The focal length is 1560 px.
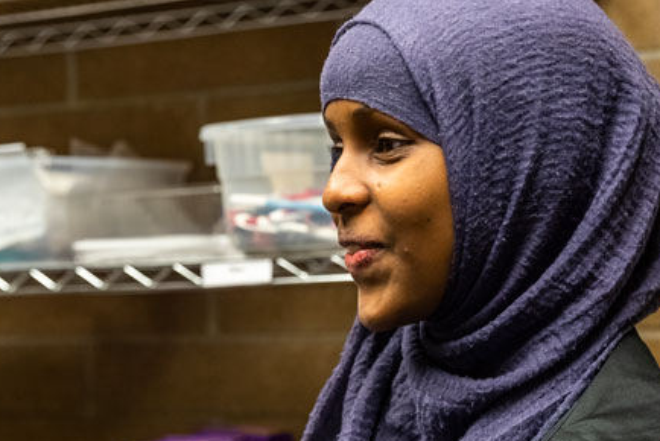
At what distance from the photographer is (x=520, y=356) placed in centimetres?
136

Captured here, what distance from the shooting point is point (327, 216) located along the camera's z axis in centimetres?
203

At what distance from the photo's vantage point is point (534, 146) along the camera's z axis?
130 cm

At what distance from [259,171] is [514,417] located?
0.83m

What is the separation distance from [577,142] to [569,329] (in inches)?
6.2

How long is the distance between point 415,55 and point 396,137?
3.1 inches

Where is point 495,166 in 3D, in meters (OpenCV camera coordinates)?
(0.14, -0.04, 1.31)

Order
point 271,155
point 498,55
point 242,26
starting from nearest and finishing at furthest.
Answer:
point 498,55
point 271,155
point 242,26

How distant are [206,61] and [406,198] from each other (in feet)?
4.53

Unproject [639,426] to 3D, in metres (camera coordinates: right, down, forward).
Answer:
(0.25, 0.17, 1.28)

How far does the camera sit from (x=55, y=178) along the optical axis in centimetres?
225

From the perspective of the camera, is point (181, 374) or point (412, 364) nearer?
point (412, 364)

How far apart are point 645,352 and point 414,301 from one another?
204 millimetres

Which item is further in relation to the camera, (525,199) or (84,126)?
(84,126)

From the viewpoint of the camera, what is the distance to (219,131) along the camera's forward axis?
2113mm

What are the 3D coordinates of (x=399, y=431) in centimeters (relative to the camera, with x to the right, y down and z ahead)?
(7, 20, 150)

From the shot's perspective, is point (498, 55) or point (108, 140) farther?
point (108, 140)

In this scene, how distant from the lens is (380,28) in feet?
4.52

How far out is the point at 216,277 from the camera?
6.78 ft

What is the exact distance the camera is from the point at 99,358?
2.79 meters

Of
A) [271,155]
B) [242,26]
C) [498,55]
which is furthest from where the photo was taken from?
[242,26]

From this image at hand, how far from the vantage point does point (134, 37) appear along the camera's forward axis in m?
2.73

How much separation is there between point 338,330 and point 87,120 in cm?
62
